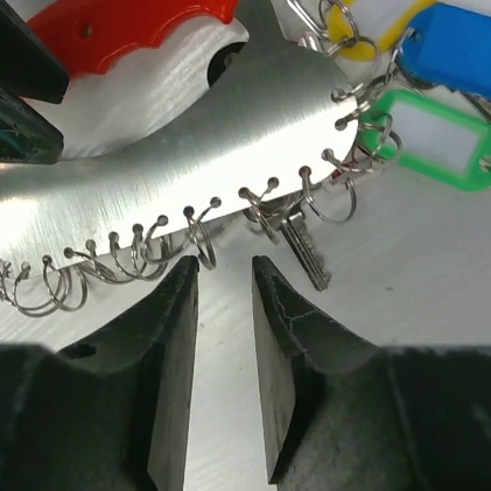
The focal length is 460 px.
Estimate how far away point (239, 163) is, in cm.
15.1
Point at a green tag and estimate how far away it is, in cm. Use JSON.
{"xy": [453, 146], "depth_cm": 14.5}
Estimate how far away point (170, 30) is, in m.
0.153
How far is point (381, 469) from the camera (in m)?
0.035
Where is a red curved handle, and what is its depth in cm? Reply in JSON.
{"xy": [126, 12], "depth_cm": 15.1}
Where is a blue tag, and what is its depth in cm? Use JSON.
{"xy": [460, 48], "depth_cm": 13.6}
